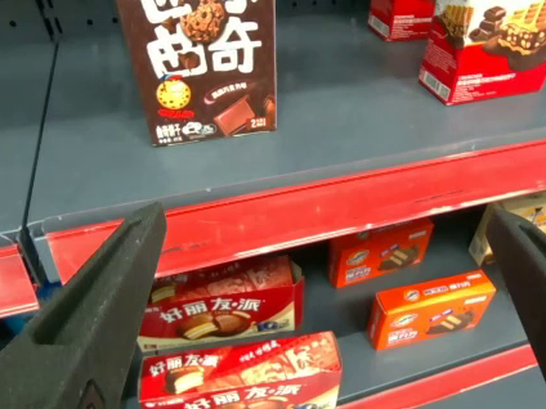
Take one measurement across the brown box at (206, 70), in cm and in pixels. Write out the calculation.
True size ≈ 8.9 cm
Endpoints: (135, 72), (274, 70)
Apparent size = √((274 − 135)² + (72 − 70)²) = 139 px
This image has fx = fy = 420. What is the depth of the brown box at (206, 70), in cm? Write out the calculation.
Depth = focal length × true size ÷ apparent size = 420 × 8.9 ÷ 139 = 26.9 cm
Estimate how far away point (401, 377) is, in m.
0.618
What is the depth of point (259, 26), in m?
0.260
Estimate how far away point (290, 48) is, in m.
0.434
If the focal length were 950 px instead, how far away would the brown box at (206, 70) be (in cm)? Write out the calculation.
Depth = focal length × true size ÷ apparent size = 950 × 8.9 ÷ 139 = 60.8 cm
